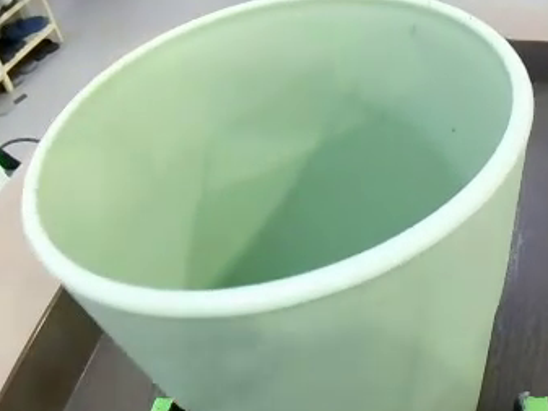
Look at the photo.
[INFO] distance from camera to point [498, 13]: 0.442 m.
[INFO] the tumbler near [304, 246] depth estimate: 0.152 m.
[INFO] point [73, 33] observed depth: 3.280 m.
